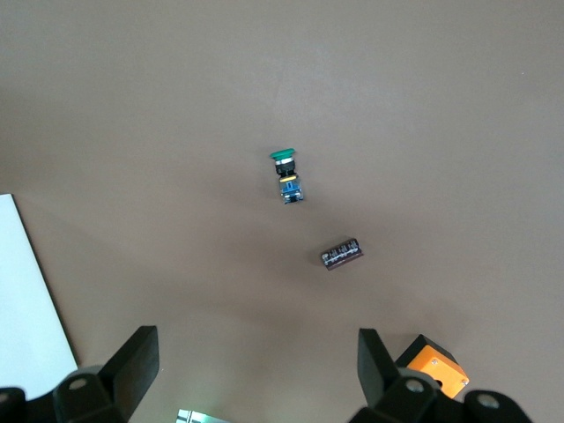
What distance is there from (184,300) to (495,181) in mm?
547

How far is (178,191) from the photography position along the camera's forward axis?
55.6 centimetres

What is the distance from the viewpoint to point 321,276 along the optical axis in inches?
22.57

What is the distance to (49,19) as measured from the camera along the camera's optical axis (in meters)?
0.51

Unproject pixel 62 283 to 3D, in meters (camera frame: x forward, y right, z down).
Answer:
(0.610, -0.401, 0.127)

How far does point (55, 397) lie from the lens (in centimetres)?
10.4

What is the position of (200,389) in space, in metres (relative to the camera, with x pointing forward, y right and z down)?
(0.642, -0.159, 0.336)

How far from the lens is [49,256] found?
0.60 metres

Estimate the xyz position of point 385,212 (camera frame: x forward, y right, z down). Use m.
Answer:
(0.542, 0.161, 0.000)

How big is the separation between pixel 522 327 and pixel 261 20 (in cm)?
64.7

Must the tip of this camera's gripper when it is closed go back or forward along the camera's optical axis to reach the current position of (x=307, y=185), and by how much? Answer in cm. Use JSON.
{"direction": "forward", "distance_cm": 37.7}

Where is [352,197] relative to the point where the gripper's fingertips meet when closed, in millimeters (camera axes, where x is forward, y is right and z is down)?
(376, 119, -84)

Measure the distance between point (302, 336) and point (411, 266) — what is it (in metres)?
0.22

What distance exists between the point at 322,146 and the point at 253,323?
0.33 metres

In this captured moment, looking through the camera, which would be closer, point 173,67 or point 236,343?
point 173,67

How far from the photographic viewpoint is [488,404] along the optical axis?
0.09 m

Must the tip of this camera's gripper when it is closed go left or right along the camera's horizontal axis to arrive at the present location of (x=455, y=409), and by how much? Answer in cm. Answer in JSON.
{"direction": "right", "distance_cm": 6.2}

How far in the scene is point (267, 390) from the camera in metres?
0.63

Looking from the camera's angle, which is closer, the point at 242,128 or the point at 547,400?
the point at 242,128

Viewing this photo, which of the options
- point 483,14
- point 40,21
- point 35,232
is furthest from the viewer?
point 35,232

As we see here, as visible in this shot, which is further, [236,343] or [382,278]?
[236,343]

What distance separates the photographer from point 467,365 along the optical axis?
593 mm

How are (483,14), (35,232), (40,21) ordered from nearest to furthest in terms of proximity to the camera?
(483,14)
(40,21)
(35,232)

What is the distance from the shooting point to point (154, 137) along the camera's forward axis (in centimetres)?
53.8

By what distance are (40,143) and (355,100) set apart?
0.51 meters

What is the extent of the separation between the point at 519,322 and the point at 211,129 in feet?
1.96

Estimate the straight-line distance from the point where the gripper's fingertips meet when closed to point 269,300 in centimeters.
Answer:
43.6
